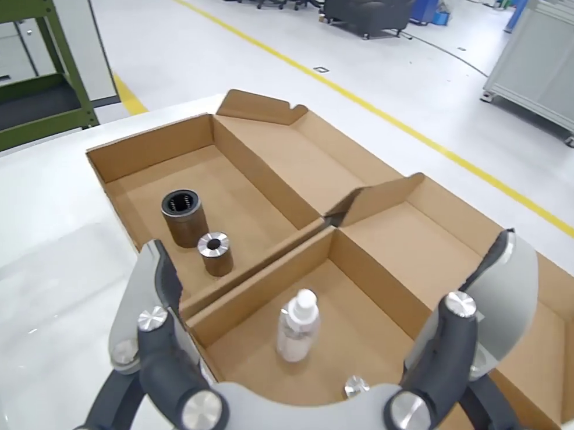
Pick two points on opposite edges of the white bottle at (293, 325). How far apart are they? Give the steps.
Physical size ≈ 3.8 cm
Opposite edges: (277, 323), (318, 328)
Size in the image = √((318 - 277)² + (328 - 323)²) = 41 px
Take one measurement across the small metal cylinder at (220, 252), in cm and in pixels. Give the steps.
Physical size ≈ 3.5 cm
Opposite edges: (203, 259), (230, 248)
Size in the image = √((230 - 203)² + (259 - 248)²) = 29 px
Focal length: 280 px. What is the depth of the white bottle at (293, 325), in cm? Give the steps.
Depth = focal length · physical size / size in the image = 280 · 3.8 / 41 = 26.0 cm
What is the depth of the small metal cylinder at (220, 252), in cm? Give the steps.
Depth = focal length · physical size / size in the image = 280 · 3.5 / 29 = 33.8 cm
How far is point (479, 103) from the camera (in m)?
2.266
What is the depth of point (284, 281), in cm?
36.0
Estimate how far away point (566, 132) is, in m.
2.175
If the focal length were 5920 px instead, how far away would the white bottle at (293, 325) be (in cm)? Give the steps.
Depth = focal length · physical size / size in the image = 5920 · 3.8 / 41 = 548.7 cm
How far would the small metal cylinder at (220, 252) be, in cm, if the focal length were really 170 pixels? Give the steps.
Depth = focal length · physical size / size in the image = 170 · 3.5 / 29 = 20.5 cm
